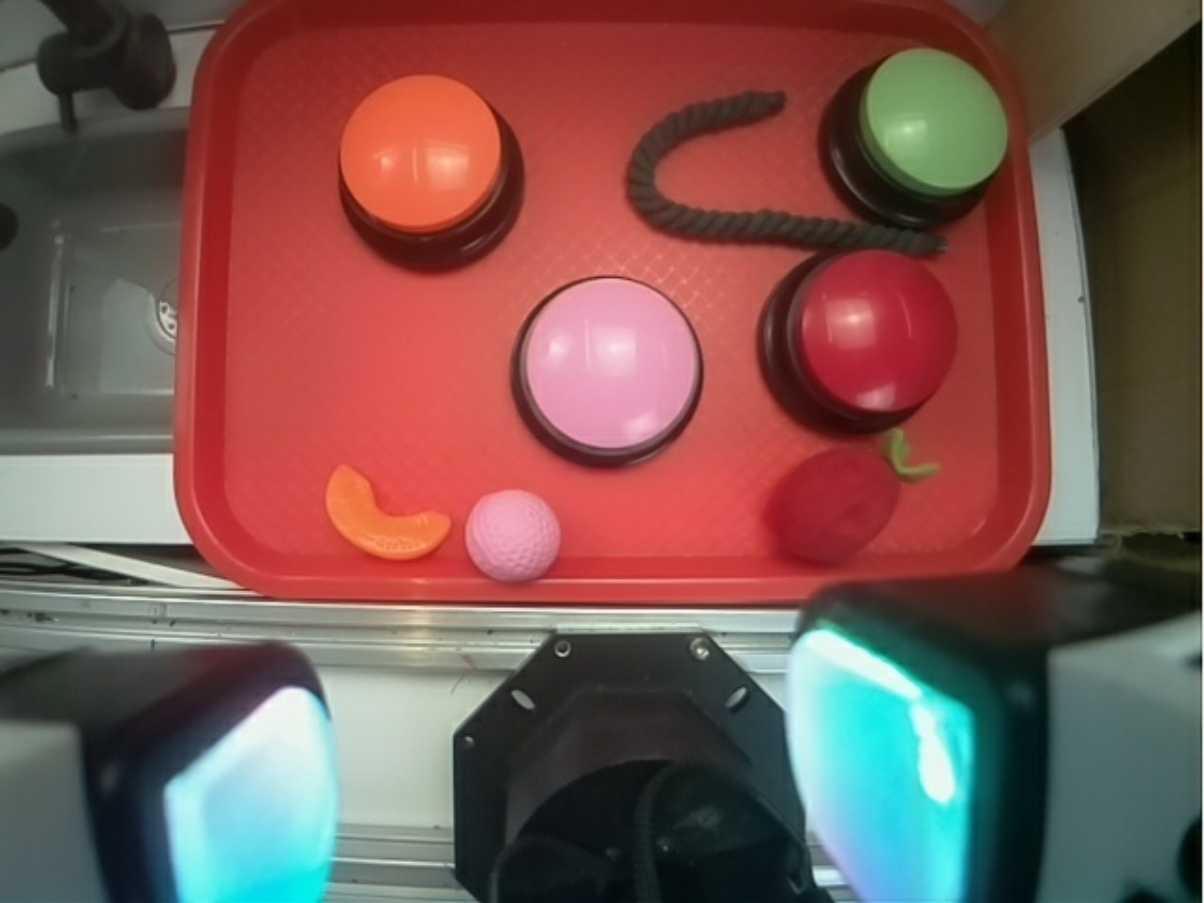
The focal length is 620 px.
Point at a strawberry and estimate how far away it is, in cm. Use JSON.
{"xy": [832, 501], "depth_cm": 25.3}
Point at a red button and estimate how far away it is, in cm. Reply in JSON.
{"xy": [875, 333], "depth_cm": 25.7}
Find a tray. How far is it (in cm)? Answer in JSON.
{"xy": [285, 377], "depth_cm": 29.0}
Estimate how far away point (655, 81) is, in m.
0.300
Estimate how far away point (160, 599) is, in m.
0.285
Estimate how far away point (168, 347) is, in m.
0.294
